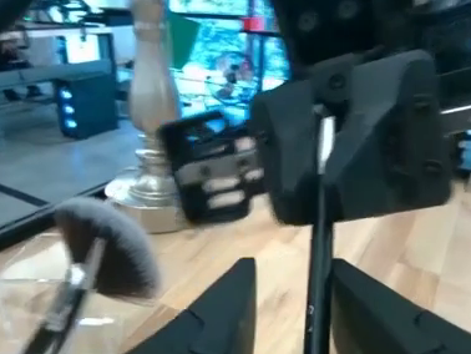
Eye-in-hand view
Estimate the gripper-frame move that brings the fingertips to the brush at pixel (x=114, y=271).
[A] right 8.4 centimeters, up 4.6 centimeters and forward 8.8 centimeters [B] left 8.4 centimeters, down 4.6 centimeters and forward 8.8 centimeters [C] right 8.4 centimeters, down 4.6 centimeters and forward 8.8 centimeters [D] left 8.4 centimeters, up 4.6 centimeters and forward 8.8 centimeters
B
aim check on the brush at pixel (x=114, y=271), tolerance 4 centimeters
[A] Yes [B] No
B
